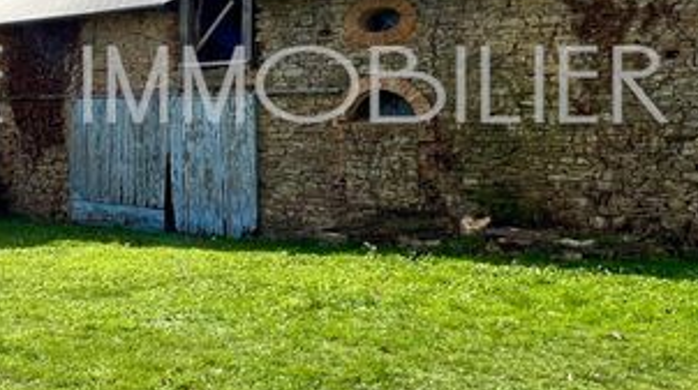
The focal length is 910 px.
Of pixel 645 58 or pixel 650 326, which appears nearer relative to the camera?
pixel 650 326

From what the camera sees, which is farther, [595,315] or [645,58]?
[645,58]

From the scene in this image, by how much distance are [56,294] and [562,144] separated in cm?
686

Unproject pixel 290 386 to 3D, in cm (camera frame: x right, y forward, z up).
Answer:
(-41, 617, -124)

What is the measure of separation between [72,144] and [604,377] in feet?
42.4

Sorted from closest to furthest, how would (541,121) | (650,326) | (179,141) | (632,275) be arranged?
(650,326) < (632,275) < (541,121) < (179,141)

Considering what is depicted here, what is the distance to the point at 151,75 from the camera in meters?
16.0

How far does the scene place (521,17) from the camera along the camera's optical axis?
41.9ft

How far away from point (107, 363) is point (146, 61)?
10306 millimetres

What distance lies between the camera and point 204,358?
267 inches

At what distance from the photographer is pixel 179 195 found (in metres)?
16.0

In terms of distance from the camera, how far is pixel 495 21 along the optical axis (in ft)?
42.4

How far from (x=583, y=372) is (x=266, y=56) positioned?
9097mm

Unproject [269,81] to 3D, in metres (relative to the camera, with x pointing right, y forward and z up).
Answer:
(-1.30, 14.74, 1.84)

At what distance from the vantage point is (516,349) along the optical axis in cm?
736

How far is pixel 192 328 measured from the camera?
7.78m

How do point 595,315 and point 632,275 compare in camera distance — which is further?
point 632,275

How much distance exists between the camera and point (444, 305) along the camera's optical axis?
29.2 ft

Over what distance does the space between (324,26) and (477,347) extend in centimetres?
793

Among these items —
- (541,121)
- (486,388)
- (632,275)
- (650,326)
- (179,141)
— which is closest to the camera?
(486,388)

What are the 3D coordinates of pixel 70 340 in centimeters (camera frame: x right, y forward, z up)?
(-225, 726, -118)

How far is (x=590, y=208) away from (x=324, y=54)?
4.46 metres

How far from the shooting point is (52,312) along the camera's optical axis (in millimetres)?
8379
